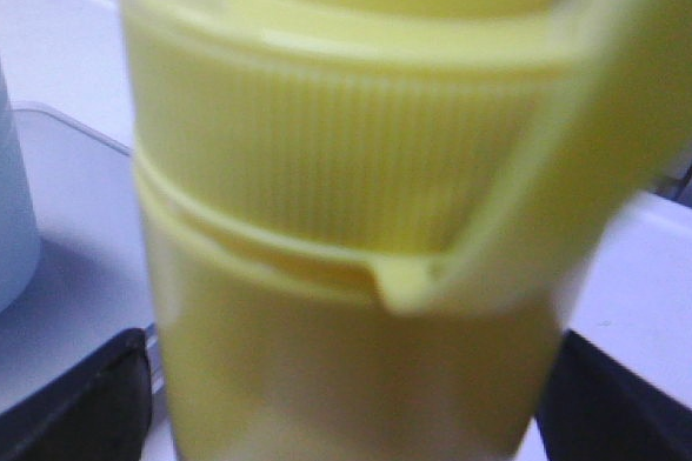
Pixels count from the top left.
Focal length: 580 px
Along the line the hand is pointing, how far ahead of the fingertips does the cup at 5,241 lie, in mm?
53 millimetres

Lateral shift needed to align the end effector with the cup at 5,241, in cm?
Left: 9.9 centimetres

